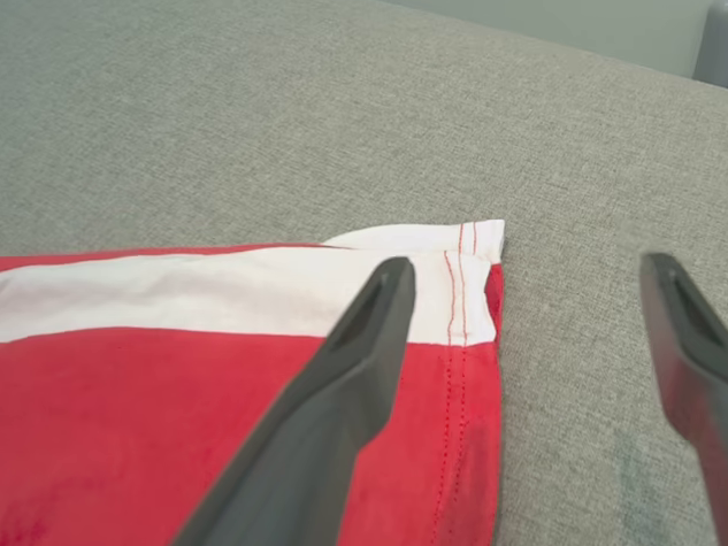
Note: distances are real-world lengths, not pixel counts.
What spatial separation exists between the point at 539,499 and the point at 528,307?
0.226 feet

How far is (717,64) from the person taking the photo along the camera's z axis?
0.508 metres

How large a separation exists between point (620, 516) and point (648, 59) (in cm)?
55.5

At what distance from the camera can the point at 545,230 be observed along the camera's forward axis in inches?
9.12

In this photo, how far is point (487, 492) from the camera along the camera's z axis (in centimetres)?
17.7

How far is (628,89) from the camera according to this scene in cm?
28.5

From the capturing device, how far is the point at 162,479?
0.206 m

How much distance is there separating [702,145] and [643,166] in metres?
0.035

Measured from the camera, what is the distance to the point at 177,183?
0.299 meters

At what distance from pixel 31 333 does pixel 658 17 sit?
22.74 inches

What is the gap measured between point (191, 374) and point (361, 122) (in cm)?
14.8

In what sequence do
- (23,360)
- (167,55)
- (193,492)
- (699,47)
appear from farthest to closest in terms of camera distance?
(699,47)
(167,55)
(23,360)
(193,492)

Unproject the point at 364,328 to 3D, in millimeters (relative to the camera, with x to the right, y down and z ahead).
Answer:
(0, 9, 93)

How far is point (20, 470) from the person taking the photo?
0.721ft

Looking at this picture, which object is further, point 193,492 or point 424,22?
point 424,22

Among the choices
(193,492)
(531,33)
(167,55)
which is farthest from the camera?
(531,33)

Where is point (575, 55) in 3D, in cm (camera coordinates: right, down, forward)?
(12.8, -13.4, 32.3)

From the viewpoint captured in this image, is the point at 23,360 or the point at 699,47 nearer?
the point at 23,360

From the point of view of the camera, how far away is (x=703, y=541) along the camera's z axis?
16.0 centimetres

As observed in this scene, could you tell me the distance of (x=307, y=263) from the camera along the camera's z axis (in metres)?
0.224

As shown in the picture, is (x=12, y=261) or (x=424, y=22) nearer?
(x=12, y=261)

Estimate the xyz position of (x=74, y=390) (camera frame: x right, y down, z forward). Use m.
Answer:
(-0.097, 0.040, 0.227)

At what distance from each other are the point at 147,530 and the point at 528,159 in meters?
0.202
